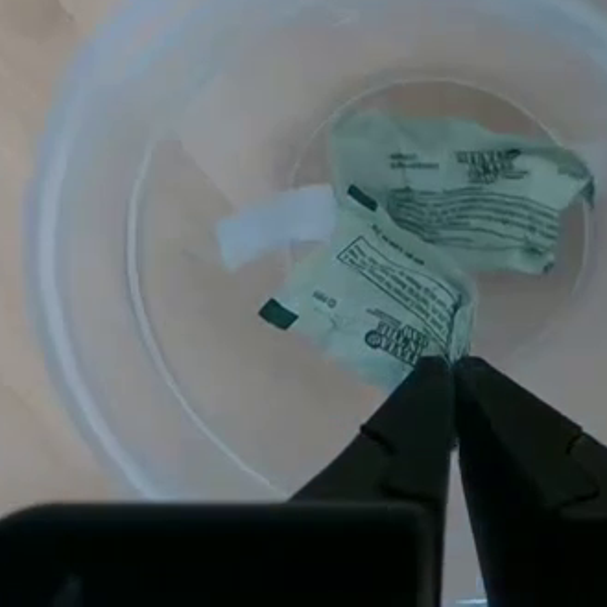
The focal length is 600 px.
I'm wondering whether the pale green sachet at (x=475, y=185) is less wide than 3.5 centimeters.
yes
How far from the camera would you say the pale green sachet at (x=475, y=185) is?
about 11.4 centimeters
